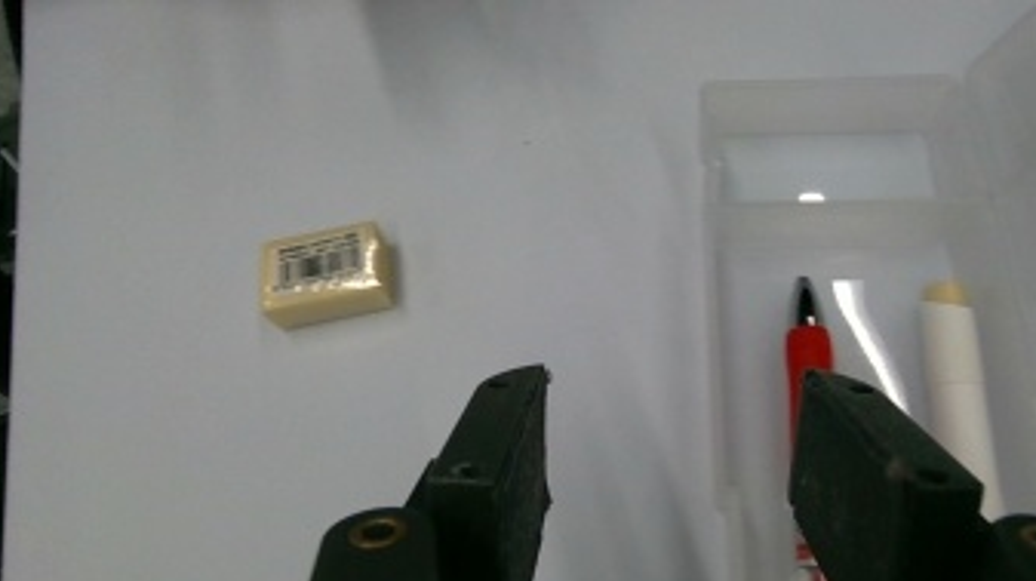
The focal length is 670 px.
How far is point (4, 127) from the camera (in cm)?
118.4
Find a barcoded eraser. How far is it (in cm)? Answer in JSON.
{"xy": [327, 268], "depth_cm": 18.0}
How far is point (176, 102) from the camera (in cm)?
22.8
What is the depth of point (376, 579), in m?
0.061
